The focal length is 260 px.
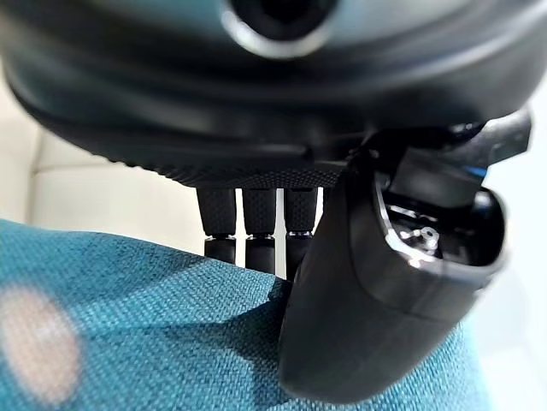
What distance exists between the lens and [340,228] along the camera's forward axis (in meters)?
0.066

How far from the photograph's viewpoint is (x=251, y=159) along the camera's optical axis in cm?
6.7

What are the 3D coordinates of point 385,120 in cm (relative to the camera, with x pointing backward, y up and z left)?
(-5.3, 2.0, -2.0)

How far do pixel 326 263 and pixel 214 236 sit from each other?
0.091 m

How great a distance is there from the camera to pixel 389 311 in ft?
0.205

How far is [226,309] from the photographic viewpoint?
0.085m

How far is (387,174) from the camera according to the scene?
63mm

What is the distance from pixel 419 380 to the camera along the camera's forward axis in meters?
0.091

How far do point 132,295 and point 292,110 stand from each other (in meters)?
0.082

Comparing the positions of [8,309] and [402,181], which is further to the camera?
[8,309]

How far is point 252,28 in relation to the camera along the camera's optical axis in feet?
0.142

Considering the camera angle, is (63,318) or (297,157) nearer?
(297,157)

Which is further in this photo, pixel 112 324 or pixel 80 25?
pixel 112 324

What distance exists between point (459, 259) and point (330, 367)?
4.6 centimetres

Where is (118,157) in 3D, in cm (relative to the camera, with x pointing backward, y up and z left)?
(-6.3, 1.4, 4.1)

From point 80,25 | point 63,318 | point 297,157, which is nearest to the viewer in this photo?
point 80,25

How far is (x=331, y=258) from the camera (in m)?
0.069

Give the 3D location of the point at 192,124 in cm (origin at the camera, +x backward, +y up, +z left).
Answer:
(-5.5, 1.9, 2.0)

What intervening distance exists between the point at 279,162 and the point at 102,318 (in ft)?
0.275

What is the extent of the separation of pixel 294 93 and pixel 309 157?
21mm

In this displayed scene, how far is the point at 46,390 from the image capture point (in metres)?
0.083

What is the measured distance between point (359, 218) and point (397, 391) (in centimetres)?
6.9

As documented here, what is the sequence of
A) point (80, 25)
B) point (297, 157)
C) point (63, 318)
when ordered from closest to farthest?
point (80, 25) → point (297, 157) → point (63, 318)
